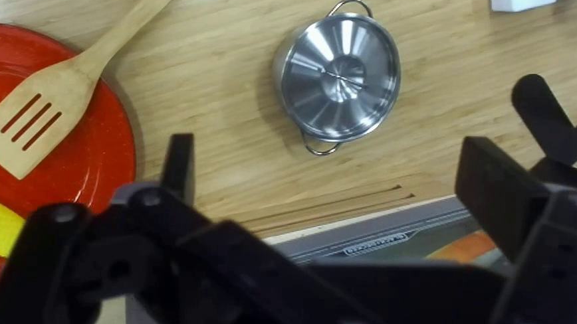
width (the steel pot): 4.8 in.
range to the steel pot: 17.6 in.
